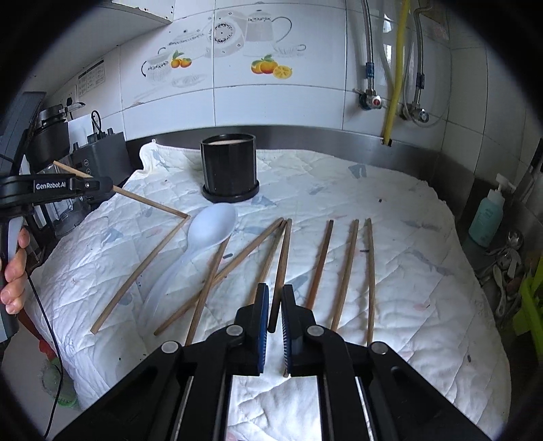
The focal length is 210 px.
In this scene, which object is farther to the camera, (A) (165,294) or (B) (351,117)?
(B) (351,117)

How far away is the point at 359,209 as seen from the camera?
14.13 inches

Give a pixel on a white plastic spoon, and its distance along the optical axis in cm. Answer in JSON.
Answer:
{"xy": [212, 226], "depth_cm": 29.7}

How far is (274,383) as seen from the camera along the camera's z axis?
0.138 meters

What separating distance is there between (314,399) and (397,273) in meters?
0.185

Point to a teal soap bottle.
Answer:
[485, 217]

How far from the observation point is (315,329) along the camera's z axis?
0.249ft

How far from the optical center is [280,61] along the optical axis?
0.375 meters

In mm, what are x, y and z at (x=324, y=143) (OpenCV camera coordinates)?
(129, -225, 470)

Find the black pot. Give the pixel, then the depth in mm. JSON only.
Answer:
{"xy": [229, 166], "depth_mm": 335}

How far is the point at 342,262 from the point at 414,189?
1.124 ft

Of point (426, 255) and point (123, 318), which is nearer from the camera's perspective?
point (123, 318)

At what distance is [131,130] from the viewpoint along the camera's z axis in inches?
19.46

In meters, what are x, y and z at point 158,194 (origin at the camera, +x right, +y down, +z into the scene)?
(-0.254, -0.090, 0.408)

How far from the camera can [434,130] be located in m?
0.407

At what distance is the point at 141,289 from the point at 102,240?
0.167 meters

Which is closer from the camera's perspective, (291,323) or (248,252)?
(291,323)

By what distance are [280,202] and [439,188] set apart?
0.477 m

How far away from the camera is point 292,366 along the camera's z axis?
0.062m

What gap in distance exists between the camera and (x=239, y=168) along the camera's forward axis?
13.54 inches
